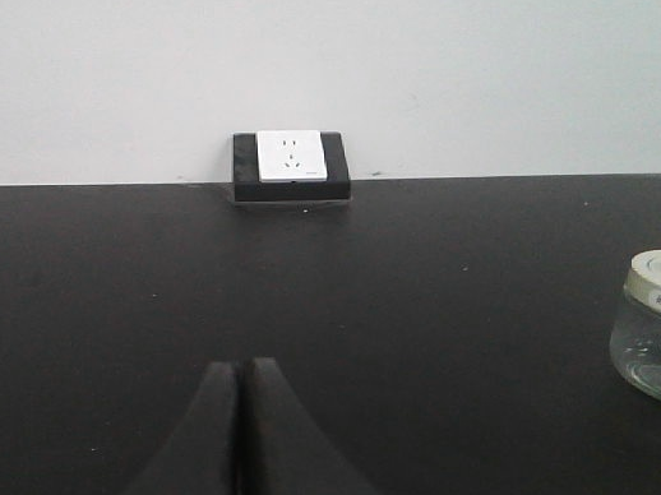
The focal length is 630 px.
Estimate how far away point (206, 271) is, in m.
0.598
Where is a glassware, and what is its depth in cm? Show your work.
Pixel: (641, 337)
Endpoints: (636, 254), (636, 388)
Size in the image = 388 - 254 = 134 px
Real size ≈ 8.6 cm
Distance from the camera = focal length * real size / size in the image = 630 * 8.6 / 134 = 40.4 cm
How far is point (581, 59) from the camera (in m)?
0.826
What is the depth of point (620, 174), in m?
0.887
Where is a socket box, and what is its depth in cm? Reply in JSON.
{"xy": [292, 161], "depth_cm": 79.2}
